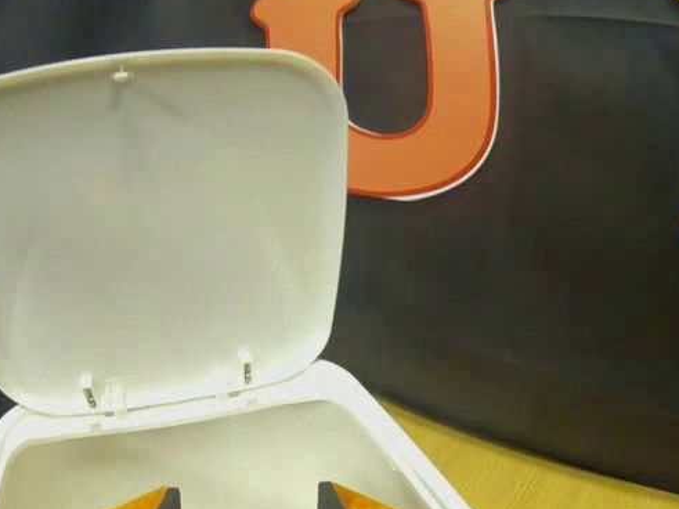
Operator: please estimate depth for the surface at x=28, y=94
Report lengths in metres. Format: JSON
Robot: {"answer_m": 0.13}
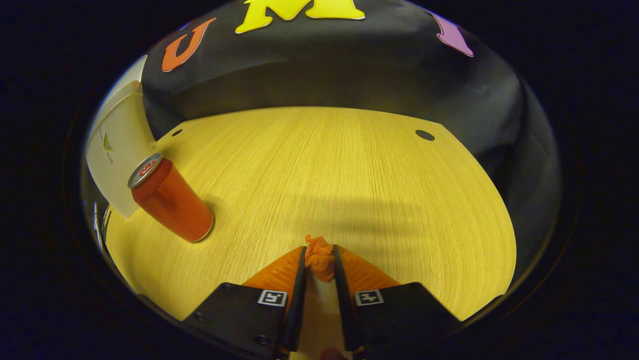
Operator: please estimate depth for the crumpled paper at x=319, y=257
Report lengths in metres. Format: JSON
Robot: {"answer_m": 0.13}
